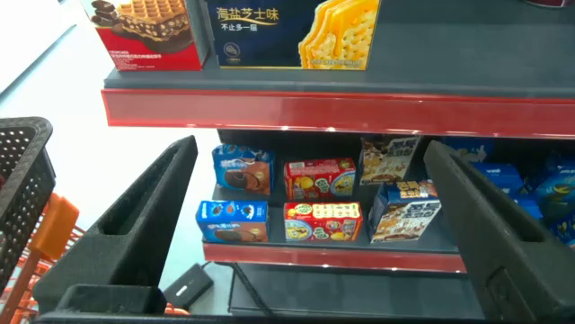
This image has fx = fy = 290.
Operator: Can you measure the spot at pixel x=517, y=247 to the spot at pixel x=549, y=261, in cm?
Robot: Around 0.6 centimeters.
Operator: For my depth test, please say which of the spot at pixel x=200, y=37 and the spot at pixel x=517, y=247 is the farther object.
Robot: The spot at pixel x=200, y=37.
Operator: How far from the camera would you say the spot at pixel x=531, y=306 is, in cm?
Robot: Around 7.0 centimeters.
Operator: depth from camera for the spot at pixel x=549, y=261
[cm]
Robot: Around 7.2 centimeters.
